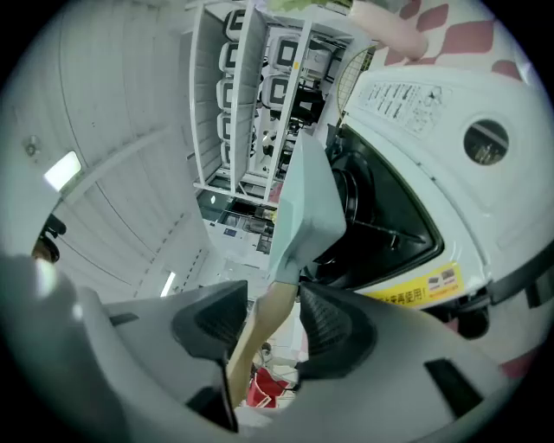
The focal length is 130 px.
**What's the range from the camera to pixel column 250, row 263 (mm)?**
4179 mm

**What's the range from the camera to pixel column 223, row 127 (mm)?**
1118 mm

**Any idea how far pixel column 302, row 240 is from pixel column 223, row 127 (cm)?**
151.0 cm

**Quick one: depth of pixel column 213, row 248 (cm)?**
426.5 cm

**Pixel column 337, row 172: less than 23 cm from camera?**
yes

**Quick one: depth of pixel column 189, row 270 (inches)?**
134.4 in

